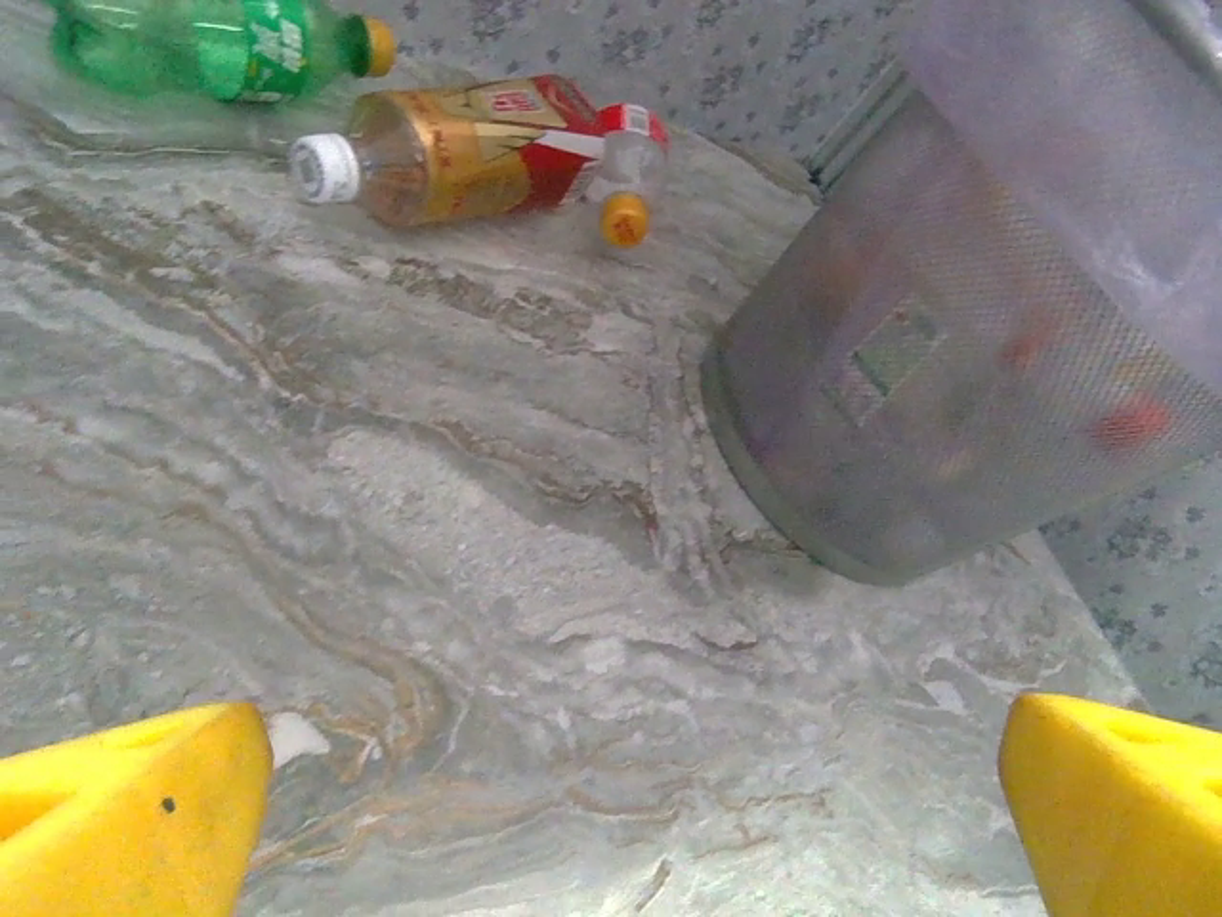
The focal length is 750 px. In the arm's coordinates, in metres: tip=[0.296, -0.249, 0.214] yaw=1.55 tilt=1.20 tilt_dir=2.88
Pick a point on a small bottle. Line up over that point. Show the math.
Small bottle: at (632, 170)
Where the gripper would land: below the image
Gap right in the image ≈ 0.086 m
Gap up in the image ≈ 0.415 m
Image right, in the arm's axes = (cos(yaw), sin(yaw)) = (cos(1.55), sin(1.55)) = (0.021, 1.000)
Image up, in the arm's axes = (-sin(yaw), cos(yaw)) = (-1.000, 0.021)
Move = gap right × image right + gap up × image up = 0.086 × (0.021, 1.000) + 0.415 × (-1.000, 0.021) = (-0.413, 0.095) m
Target = tip + move = (0.296, -0.249) + (-0.413, 0.095) = (-0.117, -0.154) m
Length of the move = √((-0.413)² + 0.095²) = 0.424 m
Lined up before moving (within 0.02 m)? 0.424 ≥ 0.02, so no
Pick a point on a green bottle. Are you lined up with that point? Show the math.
Green bottle: at (184, 46)
Where the gripper would land: below the image
Gap right in the image ≈ -0.147 m
Gap up in the image ≈ 0.324 m
Image right, in the arm's axes = (cos(yaw), sin(yaw)) = (cos(1.55), sin(1.55)) = (0.021, 1.000)
Image up, in the arm's axes = (-sin(yaw), cos(yaw)) = (-1.000, 0.021)
Move = gap right × image right + gap up × image up = -0.147 × (0.021, 1.000) + 0.324 × (-1.000, 0.021) = (-0.327, -0.140) m
Target = tip + move = (0.296, -0.249) + (-0.327, -0.140) = (-0.031, -0.389) m
Length of the move = √((-0.327)² + (-0.140)²) = 0.356 m
Lined up (within 0.02 m)? 0.356 ≥ 0.02, so no
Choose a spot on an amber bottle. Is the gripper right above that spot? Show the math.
Amber bottle: at (459, 149)
Where the gripper would land: below the image
Gap right in the image ≈ -0.022 m
Gap up in the image ≈ 0.323 m
Image right, in the arm's axes = (cos(yaw), sin(yaw)) = (cos(1.55), sin(1.55)) = (0.021, 1.000)
Image up, in the arm's axes = (-sin(yaw), cos(yaw)) = (-1.000, 0.021)
Move = gap right × image right + gap up × image up = -0.022 × (0.021, 1.000) + 0.323 × (-1.000, 0.021) = (-0.323, -0.015) m
Target = tip + move = (0.296, -0.249) + (-0.323, -0.015) = (-0.027, -0.264) m
Length of the move = √((-0.323)² + (-0.015)²) = 0.323 m
Lined up (within 0.02 m)? 0.323 ≥ 0.02, so no
